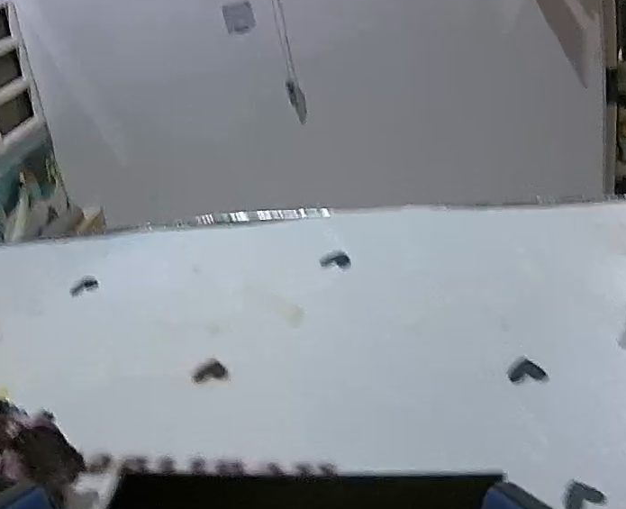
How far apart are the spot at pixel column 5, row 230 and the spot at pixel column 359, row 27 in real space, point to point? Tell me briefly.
Best guess: 779mm.
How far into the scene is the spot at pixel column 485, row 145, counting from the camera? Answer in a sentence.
It's 1250mm away.
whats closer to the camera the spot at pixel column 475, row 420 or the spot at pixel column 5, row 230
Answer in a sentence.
Pretty sure it's the spot at pixel column 475, row 420.
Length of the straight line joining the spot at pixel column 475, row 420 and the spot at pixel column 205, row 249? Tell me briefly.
Just about 360mm.
